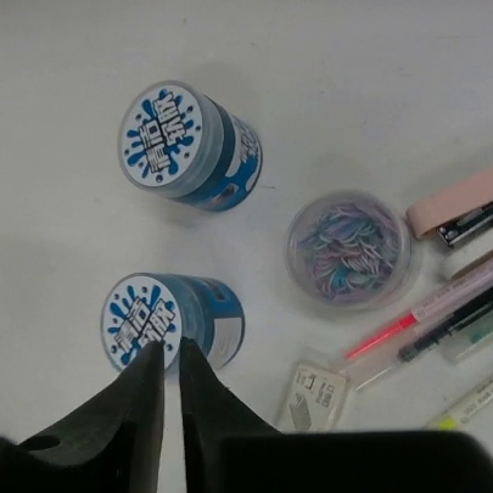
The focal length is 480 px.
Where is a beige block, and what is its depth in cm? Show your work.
Location: (315, 396)
Edge pixels: (288, 395), (339, 411)
Apparent span = sqrt((339 - 288)^2 + (411 - 395)^2) = 53 px
True span: about 3.0 cm
Depth = focal length * true span / apparent span = 480 * 3.0 / 53 = 27.2 cm
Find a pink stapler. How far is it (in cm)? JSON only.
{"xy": [492, 200], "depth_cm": 22.3}
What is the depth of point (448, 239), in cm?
23.4
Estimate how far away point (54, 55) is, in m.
0.430
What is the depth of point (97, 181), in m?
0.393
